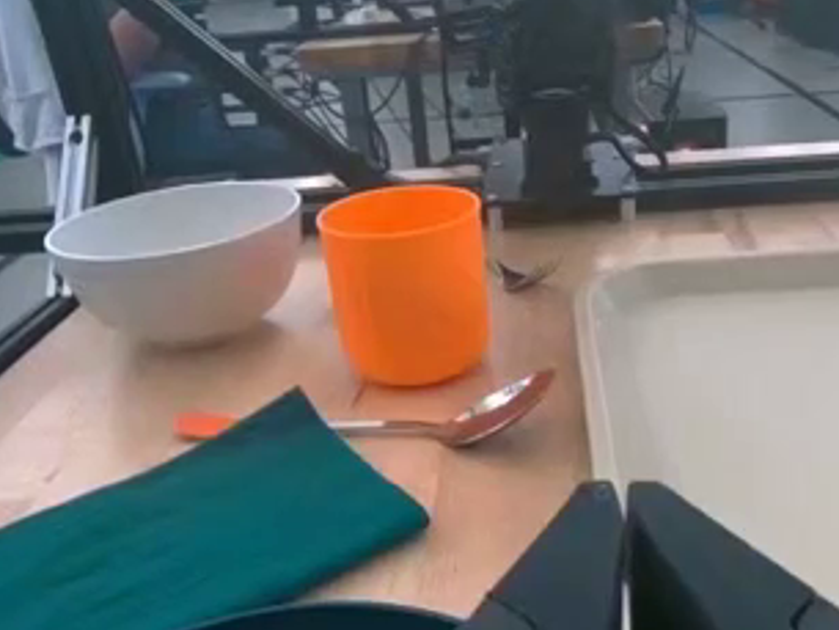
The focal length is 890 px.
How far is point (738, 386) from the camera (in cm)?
46.1
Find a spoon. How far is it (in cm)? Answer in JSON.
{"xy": [482, 422], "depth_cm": 42.1}
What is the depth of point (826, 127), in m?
3.872
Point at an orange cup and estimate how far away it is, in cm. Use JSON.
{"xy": [402, 251], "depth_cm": 43.6}
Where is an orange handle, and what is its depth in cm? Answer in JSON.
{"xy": [196, 425], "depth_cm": 46.0}
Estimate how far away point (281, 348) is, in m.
0.542
